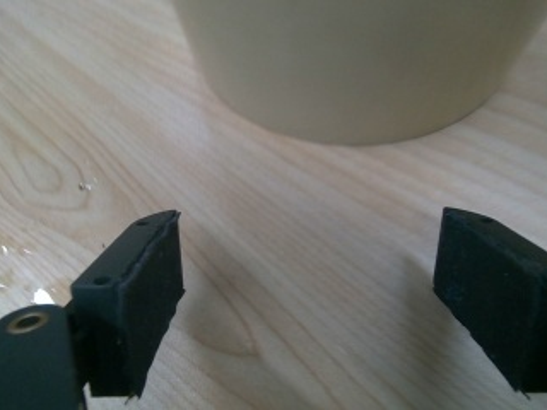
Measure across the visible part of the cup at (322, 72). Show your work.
Physical size ≈ 10.4 cm
Opposite edges: (204, 72), (506, 72)
Size in pixels = 506 - 204 = 302 px
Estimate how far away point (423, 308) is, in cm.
10.5
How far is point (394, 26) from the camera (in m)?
0.09
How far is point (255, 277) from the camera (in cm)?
11.3
